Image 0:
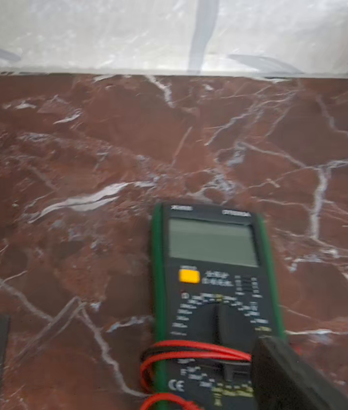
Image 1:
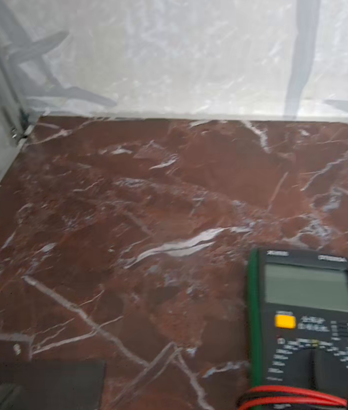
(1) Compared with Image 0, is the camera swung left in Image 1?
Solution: yes
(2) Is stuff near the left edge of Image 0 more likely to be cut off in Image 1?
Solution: no
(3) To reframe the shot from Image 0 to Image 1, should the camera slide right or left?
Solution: left
